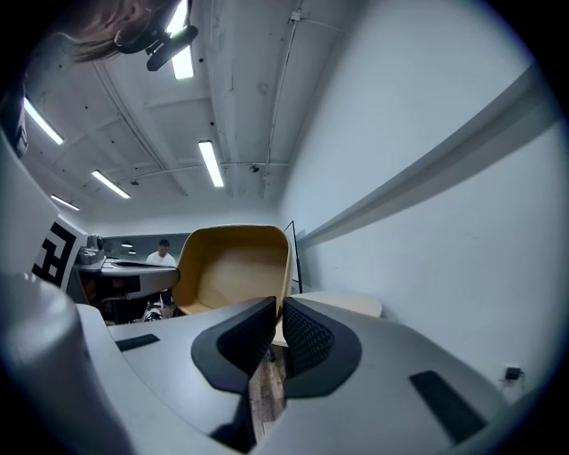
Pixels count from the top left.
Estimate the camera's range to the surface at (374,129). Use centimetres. 67.9 centimetres
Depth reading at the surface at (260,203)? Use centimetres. 398.1 centimetres
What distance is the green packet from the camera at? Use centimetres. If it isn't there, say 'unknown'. unknown
